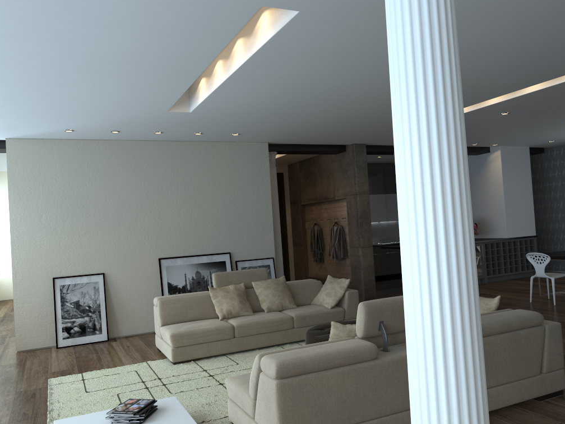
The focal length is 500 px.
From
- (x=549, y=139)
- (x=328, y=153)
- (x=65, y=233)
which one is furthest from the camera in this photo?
(x=549, y=139)

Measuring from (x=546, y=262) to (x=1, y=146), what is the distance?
8494mm

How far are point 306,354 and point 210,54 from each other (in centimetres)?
259

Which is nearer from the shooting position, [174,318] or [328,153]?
[174,318]

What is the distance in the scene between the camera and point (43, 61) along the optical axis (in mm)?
4114

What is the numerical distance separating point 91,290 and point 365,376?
528cm

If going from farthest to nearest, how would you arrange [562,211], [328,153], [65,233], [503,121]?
[562,211] → [328,153] → [503,121] → [65,233]

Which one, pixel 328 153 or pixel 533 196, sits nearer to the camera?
pixel 328 153

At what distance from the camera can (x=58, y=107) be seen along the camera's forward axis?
5.56 metres

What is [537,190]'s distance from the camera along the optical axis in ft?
40.5

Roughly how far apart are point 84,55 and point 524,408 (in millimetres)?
4449

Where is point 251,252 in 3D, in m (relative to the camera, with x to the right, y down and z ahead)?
(-0.52, 0.68, 8.46)

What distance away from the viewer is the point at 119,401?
4.50 m

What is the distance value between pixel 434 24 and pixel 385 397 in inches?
108

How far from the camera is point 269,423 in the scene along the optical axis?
3.08 m

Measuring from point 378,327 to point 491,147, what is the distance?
9.09m

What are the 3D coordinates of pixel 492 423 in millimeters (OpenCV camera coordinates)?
(1508, 1520, 3566)

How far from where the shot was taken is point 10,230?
22.8 ft

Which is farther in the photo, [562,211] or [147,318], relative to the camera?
[562,211]

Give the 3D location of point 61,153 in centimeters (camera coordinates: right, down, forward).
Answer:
(-323, -85, 729)

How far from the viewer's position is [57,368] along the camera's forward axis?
232 inches

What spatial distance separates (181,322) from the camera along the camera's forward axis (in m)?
6.21

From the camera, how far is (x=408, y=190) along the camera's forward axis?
3.74 ft
